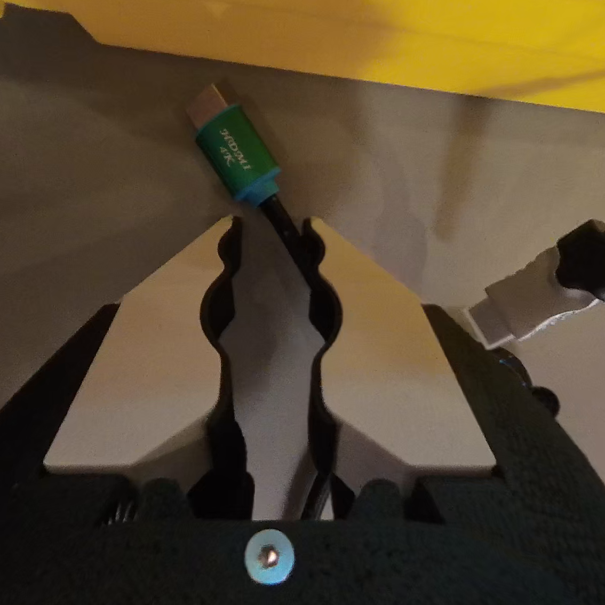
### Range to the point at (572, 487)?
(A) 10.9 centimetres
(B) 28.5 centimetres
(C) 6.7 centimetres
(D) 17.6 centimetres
C

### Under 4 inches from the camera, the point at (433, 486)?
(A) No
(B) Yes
B

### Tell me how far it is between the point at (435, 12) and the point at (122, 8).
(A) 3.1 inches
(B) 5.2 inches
A

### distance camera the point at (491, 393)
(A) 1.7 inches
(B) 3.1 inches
B

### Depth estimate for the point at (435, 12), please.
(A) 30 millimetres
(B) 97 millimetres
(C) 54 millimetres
B

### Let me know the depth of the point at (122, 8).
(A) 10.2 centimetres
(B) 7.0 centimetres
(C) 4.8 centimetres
A

